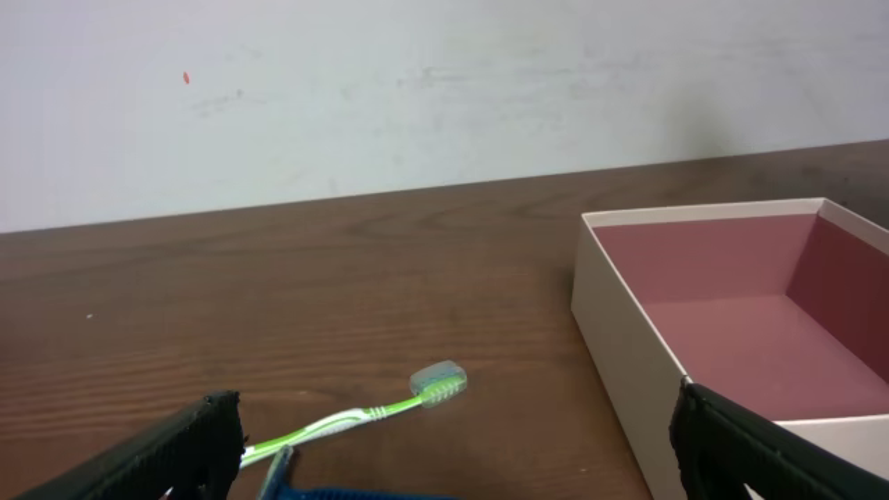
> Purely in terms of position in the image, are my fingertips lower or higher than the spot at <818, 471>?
higher
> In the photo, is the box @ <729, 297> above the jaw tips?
yes
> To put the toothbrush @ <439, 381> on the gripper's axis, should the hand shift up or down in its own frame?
down
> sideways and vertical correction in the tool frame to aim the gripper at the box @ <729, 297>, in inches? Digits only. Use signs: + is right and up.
(9.6, -5.3)
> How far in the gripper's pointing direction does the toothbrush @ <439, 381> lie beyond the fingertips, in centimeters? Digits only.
17.1
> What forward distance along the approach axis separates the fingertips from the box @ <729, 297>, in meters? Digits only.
0.263
